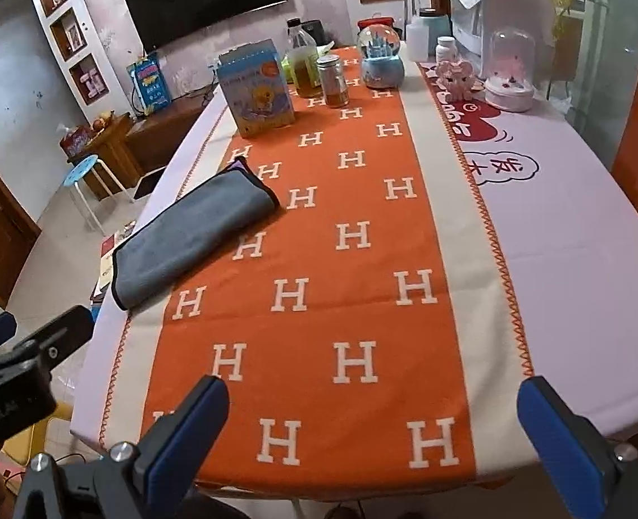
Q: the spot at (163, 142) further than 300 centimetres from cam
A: nope
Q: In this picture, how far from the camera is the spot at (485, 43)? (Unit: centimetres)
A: 58.8 centimetres
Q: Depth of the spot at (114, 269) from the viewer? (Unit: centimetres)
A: 52.9 centimetres
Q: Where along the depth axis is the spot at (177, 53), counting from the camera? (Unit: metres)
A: 2.091 metres
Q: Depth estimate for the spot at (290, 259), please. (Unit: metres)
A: 0.455 metres
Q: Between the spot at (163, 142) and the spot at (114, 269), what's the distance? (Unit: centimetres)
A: 212.5 centimetres
